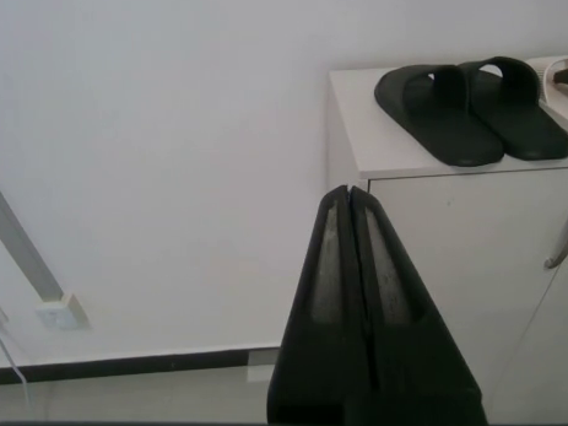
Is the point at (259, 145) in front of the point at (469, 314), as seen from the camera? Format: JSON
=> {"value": false}
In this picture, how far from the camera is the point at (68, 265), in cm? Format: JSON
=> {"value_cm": 64.3}
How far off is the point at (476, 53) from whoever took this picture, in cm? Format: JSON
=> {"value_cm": 46.7}
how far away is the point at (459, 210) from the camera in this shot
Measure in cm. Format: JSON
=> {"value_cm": 31.0}
